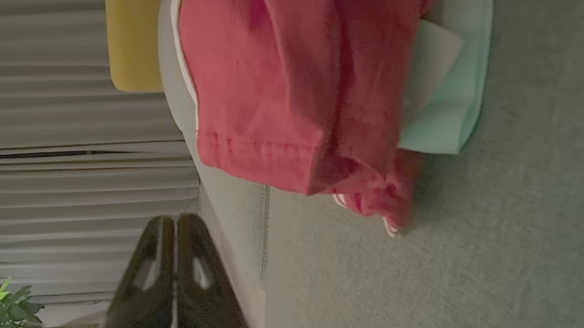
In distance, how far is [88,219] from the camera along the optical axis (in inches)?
145.54

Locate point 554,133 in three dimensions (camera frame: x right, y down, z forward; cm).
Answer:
(7.0, -0.8, 14.8)

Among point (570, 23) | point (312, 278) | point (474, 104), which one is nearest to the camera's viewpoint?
point (570, 23)

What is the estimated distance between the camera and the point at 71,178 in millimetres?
3559

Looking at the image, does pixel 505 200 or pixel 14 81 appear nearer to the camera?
pixel 505 200

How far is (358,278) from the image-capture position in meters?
0.245

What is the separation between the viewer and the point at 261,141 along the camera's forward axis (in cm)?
19.6

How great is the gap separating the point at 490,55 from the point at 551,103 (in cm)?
2.8

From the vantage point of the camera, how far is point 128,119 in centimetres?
357.6

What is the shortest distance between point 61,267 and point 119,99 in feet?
5.230

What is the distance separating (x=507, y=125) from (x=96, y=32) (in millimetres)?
3645

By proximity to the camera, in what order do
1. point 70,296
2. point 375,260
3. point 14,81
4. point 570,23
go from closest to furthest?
1. point 570,23
2. point 375,260
3. point 14,81
4. point 70,296

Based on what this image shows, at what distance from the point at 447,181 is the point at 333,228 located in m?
0.097

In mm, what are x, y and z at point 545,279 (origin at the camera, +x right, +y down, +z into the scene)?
(70, 33, 150)

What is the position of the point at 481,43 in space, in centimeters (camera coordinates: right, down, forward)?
(5.8, -3.8, 16.9)

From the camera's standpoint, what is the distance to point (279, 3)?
15.9 centimetres

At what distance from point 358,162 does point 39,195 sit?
395.4cm

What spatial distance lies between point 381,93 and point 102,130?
3710 mm

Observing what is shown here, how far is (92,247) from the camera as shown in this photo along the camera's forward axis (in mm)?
3772

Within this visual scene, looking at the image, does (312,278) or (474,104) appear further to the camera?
(312,278)

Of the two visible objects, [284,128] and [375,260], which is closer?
[284,128]

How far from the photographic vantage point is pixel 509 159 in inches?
6.36

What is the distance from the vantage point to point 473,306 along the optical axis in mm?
174
